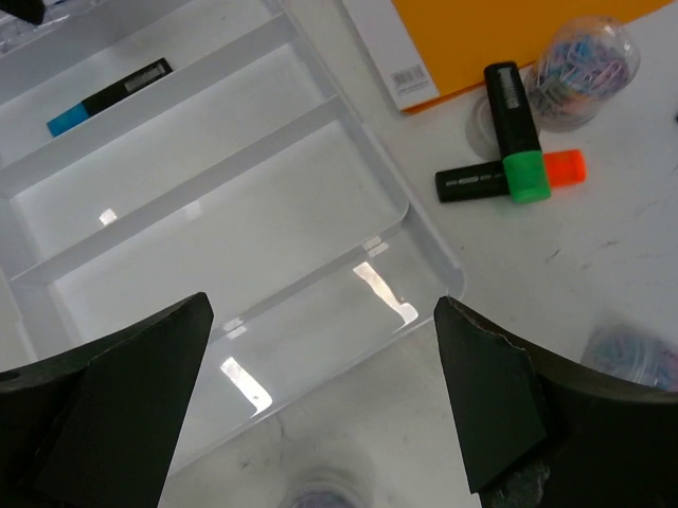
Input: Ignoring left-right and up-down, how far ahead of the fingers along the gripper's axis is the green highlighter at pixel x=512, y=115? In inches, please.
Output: approx. 7.1 inches
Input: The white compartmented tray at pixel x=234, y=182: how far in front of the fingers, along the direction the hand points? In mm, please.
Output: approx. 166 millimeters
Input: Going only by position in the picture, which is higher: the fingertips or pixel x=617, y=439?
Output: the fingertips
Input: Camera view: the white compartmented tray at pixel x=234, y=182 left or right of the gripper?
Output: left
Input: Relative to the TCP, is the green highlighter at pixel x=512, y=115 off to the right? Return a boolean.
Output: true
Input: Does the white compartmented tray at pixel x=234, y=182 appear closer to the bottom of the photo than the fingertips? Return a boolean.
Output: false
